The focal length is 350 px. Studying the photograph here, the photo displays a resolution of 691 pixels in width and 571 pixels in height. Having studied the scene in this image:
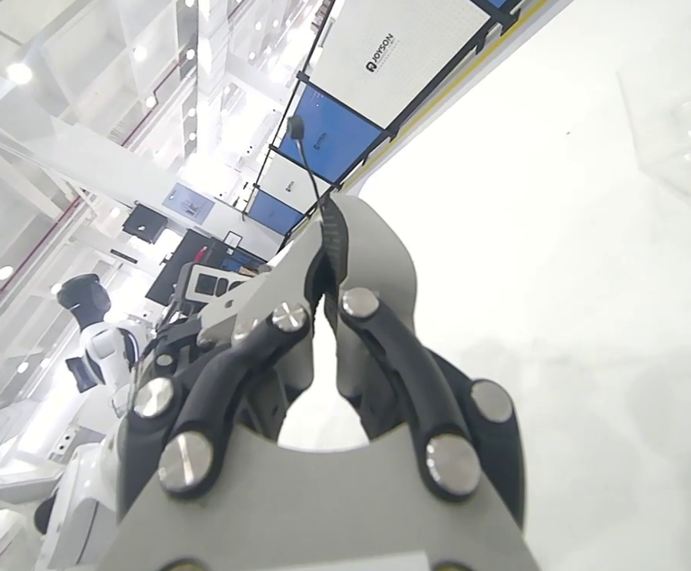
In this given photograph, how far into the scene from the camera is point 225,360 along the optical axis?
81 millimetres

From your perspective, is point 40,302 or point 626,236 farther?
point 40,302

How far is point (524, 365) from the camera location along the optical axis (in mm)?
232

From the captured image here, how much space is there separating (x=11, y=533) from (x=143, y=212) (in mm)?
3682

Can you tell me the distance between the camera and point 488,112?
0.393 metres

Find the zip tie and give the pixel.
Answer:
[307, 162]

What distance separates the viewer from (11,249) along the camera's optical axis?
4.326 meters

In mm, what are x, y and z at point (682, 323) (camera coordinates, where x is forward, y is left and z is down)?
(161, -155, 15)

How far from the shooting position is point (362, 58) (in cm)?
198.3

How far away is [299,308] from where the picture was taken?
90 mm

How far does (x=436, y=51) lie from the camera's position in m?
1.762

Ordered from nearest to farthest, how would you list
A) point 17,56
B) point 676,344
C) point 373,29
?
point 676,344
point 373,29
point 17,56

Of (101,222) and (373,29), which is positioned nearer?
(373,29)

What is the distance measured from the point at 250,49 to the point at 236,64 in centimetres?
33.4

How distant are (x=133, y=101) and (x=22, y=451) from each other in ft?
15.578

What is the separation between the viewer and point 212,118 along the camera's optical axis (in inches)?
207.61

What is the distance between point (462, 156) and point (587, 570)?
1.223ft

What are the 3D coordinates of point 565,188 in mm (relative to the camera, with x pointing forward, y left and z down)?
(249, -168, -75)
